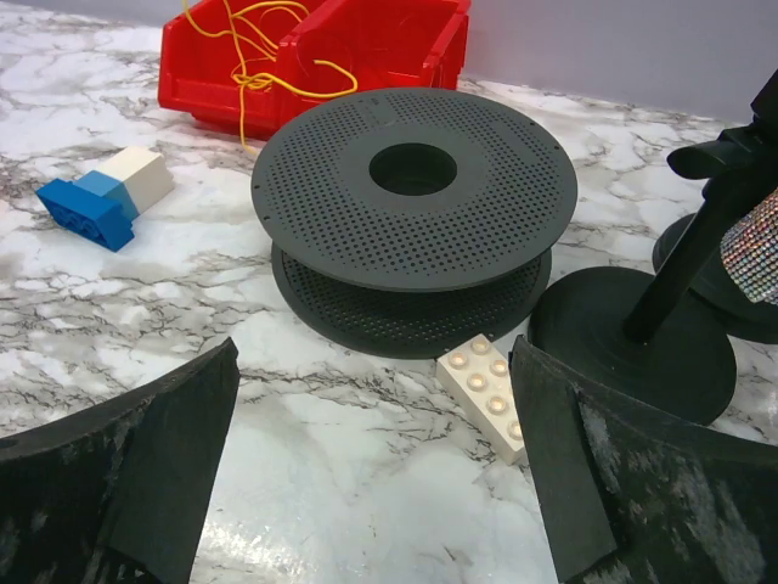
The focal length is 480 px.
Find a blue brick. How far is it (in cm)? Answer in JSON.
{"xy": [90, 215], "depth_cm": 32.2}
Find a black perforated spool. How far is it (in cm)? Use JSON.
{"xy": [398, 325], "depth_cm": 28.3}
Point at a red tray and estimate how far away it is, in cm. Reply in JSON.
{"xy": [395, 43], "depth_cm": 48.4}
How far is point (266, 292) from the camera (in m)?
0.319
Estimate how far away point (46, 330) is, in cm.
30.0
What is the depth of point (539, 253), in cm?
24.8
